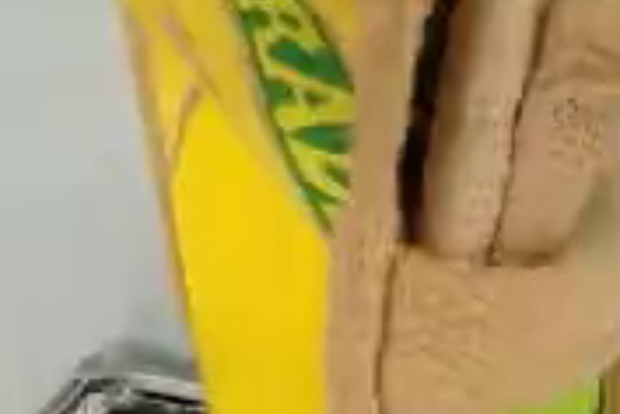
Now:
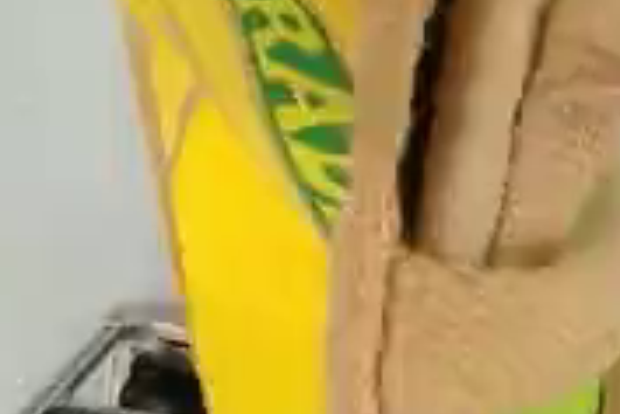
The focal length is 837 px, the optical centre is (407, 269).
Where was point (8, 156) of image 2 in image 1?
out of view
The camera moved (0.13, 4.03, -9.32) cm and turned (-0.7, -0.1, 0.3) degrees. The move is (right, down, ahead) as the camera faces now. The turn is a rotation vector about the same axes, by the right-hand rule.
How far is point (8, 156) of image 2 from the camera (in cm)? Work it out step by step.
Match in image 1: out of view, so can't triangulate
Estimated depth ≈ 101.0 cm
